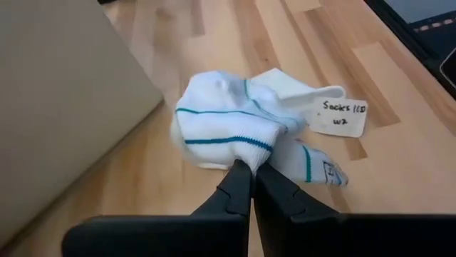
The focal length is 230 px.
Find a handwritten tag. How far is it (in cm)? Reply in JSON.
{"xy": [339, 113], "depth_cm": 21.7}
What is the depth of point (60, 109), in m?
0.207
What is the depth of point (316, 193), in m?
0.200
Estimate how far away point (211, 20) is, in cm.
37.5
